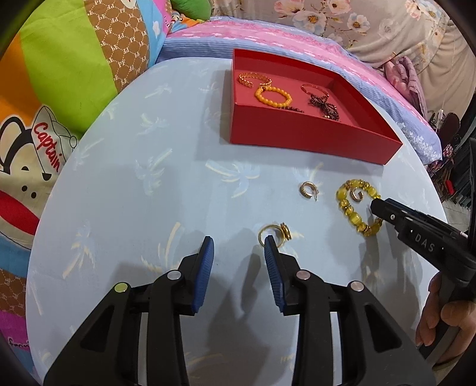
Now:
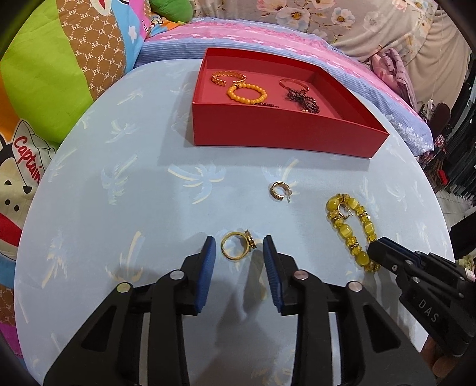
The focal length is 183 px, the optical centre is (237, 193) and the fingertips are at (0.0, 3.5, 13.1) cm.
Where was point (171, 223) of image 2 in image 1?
[211, 215]
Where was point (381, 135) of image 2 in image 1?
[394, 144]
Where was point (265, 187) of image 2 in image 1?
[295, 186]
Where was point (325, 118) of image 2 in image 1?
[345, 126]
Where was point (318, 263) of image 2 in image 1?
[340, 259]
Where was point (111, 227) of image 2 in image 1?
[147, 217]
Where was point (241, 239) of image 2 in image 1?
[277, 231]
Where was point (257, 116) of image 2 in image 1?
[286, 120]
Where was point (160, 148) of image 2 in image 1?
[196, 144]
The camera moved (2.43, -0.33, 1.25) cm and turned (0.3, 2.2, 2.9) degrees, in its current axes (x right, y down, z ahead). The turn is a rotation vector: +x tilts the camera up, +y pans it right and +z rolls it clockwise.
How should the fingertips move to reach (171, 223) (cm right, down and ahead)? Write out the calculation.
Match in image 1: (211, 215)
Lens distortion: too large to triangulate
Depth ≈ 13.1 cm
Right of the camera ≈ -5.0 cm
Down from the camera ≈ 2.3 cm
Offset = (right, down, depth) - fingertips = (-5.0, 2.3, 13.1) - (0.0, 3.5, 13.1) = (-5.0, -1.2, 0.0) cm
Between the fingers? maybe
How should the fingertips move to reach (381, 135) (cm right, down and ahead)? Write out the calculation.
Match in image 1: (394, 144)
Lens distortion: too large to triangulate
Depth ≈ 17.1 cm
Right of the camera ≈ 18.2 cm
Down from the camera ≈ -7.3 cm
Offset = (right, down, depth) - fingertips = (18.2, -7.3, 17.1) - (0.0, 3.5, 13.1) = (18.2, -10.8, 4.0) cm
Between the fingers? no
